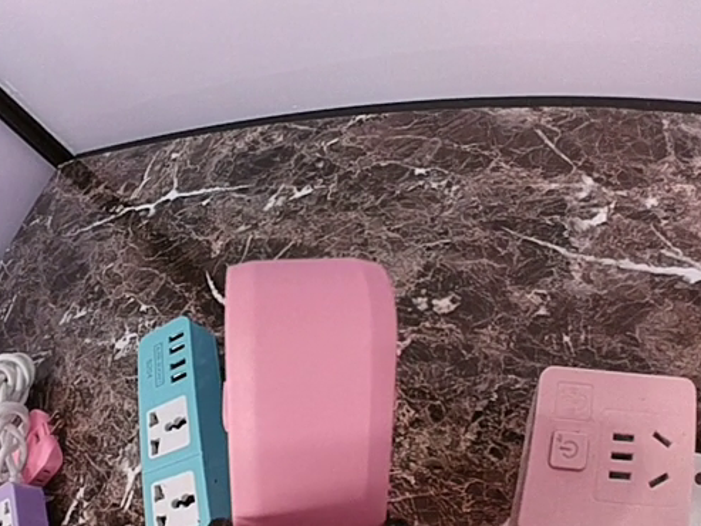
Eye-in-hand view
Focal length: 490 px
Depth comparison of the spot at pixel x=117, y=282 and the spot at pixel x=525, y=464: the farther is the spot at pixel x=117, y=282.
Depth comparison of the spot at pixel x=630, y=489 and the spot at pixel x=142, y=356: the farther is the spot at pixel x=142, y=356.
Depth comparison of the spot at pixel x=380, y=441 and the spot at pixel x=219, y=58: the farther is the spot at pixel x=219, y=58.
The image puts the spot at pixel x=501, y=86 at a depth of 35.9 centimeters.
The distance of the spot at pixel x=501, y=86 from the spot at pixel x=525, y=464 is about 30.3 centimeters.
